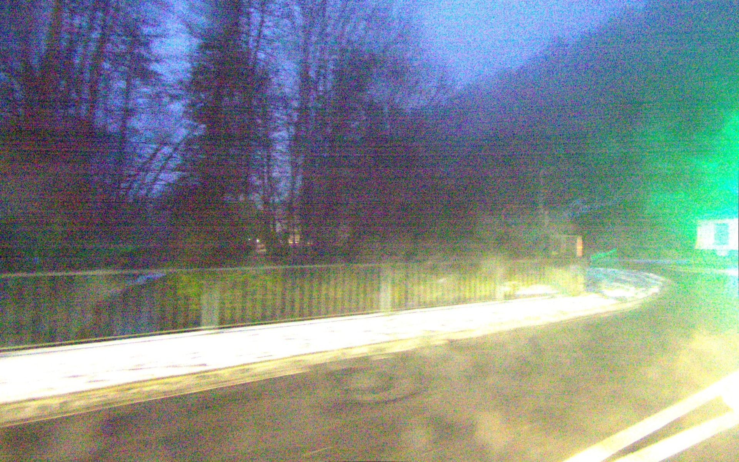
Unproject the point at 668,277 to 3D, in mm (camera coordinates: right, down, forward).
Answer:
(12034, 1687, 15410)

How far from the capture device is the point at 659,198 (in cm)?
5035

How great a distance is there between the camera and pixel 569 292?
940cm

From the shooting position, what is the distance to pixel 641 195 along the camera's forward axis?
51837 millimetres

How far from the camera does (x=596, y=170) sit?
54.9 m

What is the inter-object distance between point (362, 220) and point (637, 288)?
10783mm

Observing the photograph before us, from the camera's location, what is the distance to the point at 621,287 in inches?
424

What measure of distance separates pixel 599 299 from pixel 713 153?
53238 millimetres

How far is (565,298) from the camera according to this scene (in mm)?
8617

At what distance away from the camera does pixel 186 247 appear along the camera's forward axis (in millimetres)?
11333

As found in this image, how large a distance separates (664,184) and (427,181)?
5126cm

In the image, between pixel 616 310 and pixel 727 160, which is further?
pixel 727 160

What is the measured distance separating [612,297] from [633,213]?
51.4 m

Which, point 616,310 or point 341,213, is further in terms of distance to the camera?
point 341,213

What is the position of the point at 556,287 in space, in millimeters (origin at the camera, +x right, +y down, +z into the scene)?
(5087, 1424, 10459)

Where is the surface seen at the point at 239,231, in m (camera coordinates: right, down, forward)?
(-4.25, -0.06, 12.10)

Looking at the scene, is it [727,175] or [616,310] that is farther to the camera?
[727,175]

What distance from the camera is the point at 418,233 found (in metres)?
18.9

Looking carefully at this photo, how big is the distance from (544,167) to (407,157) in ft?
55.3

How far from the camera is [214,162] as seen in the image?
1603 cm

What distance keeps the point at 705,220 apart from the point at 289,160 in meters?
38.7

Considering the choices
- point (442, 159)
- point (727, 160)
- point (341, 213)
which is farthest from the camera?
point (727, 160)

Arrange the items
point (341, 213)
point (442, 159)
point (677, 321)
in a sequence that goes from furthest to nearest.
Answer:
point (442, 159), point (341, 213), point (677, 321)
